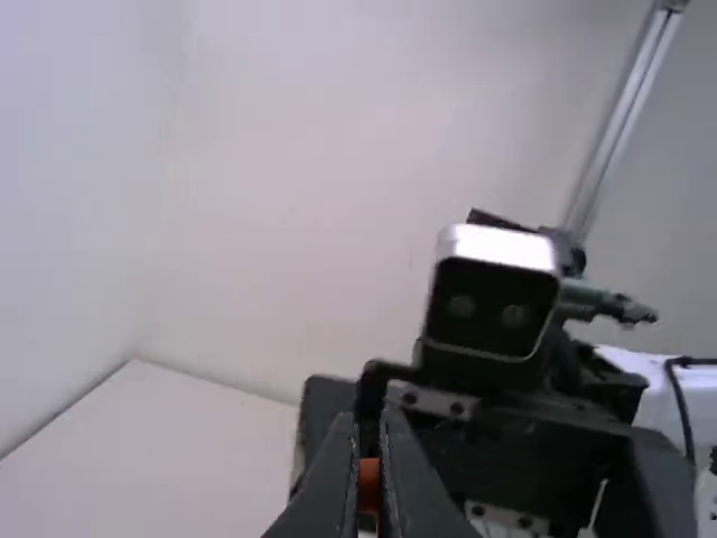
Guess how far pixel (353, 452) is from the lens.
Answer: 7.2cm
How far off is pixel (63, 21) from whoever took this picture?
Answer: 53.0cm
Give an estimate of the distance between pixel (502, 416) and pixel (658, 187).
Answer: 87.5cm
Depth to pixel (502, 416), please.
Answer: 16.3cm
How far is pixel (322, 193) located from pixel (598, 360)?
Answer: 65.1cm
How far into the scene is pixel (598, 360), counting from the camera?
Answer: 30.1cm
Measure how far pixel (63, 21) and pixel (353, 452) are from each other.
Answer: 67.9cm
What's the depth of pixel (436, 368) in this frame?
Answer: 18.1cm
